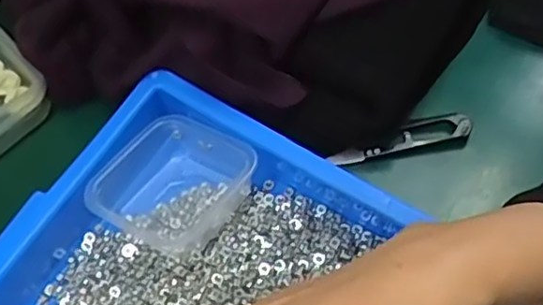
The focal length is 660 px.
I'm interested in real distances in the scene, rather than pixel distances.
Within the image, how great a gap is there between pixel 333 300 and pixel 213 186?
0.207 m

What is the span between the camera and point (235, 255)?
0.383 meters

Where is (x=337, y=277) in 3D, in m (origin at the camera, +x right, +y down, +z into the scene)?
(0.024, 0.046, 0.243)

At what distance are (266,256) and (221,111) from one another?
91 mm

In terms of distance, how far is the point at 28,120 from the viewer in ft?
1.493

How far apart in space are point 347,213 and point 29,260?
0.197m

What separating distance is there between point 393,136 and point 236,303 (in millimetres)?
146

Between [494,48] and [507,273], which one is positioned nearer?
[507,273]

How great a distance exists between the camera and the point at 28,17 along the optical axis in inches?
16.82

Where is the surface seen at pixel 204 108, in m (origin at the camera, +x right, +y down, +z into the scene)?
(-0.040, -0.026, 0.405)

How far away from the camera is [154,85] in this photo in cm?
41.3

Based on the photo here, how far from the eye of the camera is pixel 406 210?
13.95 inches

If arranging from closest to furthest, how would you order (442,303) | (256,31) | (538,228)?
(442,303), (538,228), (256,31)

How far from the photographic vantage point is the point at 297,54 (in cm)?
39.3

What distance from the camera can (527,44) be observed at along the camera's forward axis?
0.439 metres

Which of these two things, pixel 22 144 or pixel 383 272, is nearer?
pixel 383 272

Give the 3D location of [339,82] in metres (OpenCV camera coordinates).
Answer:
(0.041, -0.042, 0.400)

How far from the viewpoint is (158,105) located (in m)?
0.422

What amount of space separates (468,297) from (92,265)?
0.251m

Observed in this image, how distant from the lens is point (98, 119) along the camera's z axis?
0.468 m

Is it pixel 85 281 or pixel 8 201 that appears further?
pixel 8 201

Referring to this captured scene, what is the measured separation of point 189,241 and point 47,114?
0.471 feet

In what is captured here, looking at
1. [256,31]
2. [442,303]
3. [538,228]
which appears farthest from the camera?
[256,31]
